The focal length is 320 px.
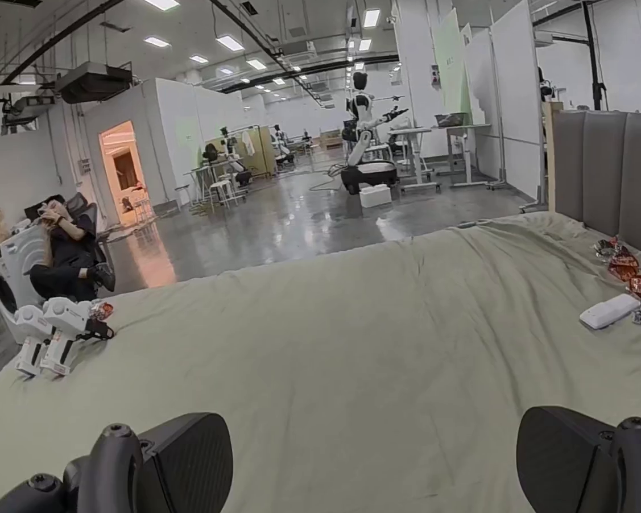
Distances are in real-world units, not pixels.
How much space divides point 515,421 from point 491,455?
0.059 m

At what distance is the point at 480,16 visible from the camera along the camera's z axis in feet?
15.716

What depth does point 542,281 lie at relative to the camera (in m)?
0.561

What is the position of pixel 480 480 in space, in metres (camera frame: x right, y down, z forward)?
(0.162, 0.246, 0.264)

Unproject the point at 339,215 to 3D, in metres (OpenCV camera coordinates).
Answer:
(0.199, -0.436, 3.406)

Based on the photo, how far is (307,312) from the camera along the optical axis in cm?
70.1

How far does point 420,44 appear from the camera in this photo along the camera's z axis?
470.8cm

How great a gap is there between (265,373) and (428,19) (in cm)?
627.1

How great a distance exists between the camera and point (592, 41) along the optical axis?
0.796m

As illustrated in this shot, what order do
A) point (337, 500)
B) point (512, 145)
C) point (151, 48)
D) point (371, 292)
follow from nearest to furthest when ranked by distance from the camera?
point (337, 500), point (371, 292), point (512, 145), point (151, 48)

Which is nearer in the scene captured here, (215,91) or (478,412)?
(478,412)

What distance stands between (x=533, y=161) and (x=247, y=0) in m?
6.568

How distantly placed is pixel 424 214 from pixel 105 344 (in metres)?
2.601

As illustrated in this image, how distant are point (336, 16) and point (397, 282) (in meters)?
7.552

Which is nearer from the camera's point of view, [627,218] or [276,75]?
[627,218]

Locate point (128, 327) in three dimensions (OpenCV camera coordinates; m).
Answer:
(-0.558, 0.196, 0.826)

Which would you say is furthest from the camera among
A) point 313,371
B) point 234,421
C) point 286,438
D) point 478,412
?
point 313,371

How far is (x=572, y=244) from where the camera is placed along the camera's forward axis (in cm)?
65.1

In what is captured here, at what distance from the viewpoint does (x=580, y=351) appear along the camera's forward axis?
1.207 ft

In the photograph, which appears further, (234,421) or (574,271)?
(574,271)

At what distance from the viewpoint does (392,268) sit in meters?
0.806

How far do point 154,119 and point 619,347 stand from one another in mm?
7367

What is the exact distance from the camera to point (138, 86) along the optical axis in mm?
5663
